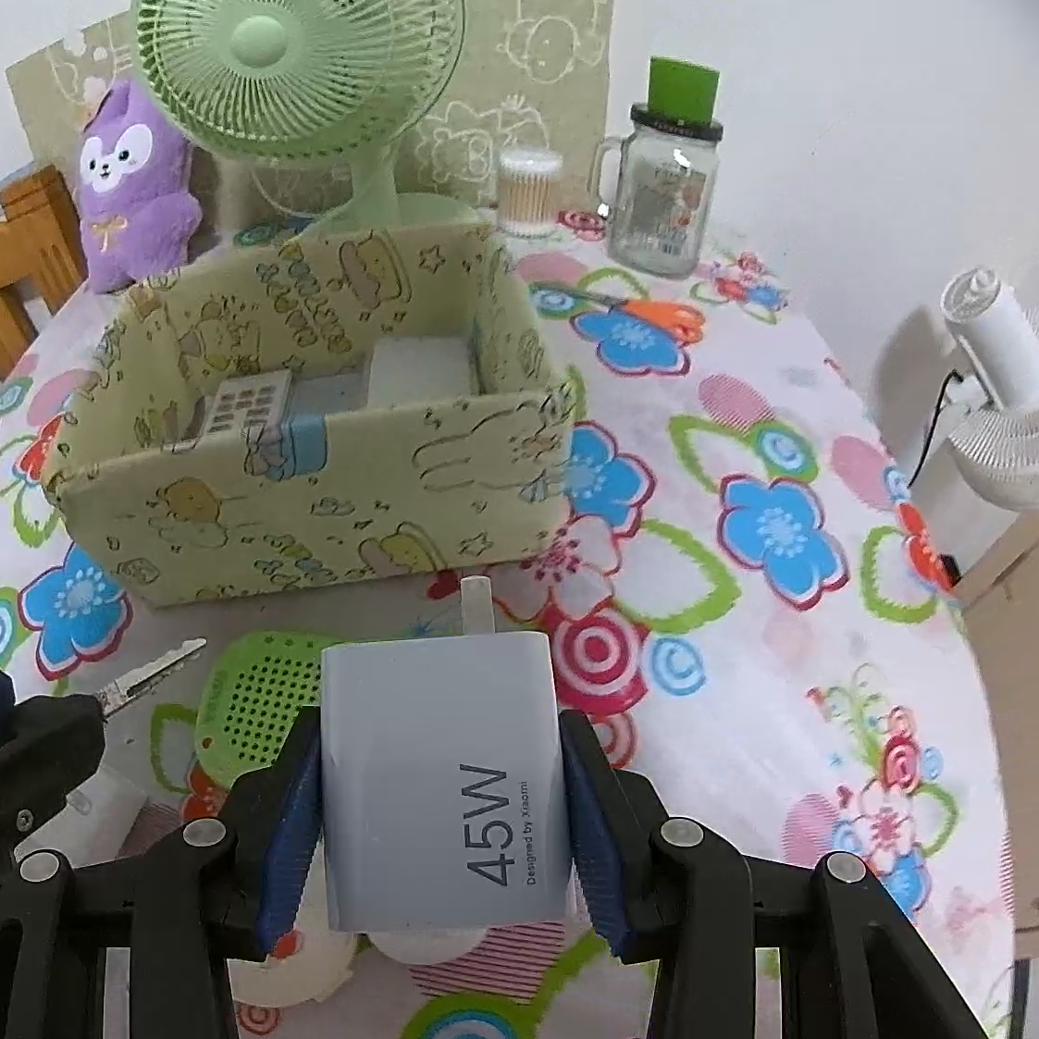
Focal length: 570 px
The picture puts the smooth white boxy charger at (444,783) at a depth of 4 in.
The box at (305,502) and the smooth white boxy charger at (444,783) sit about 5 in from each other.
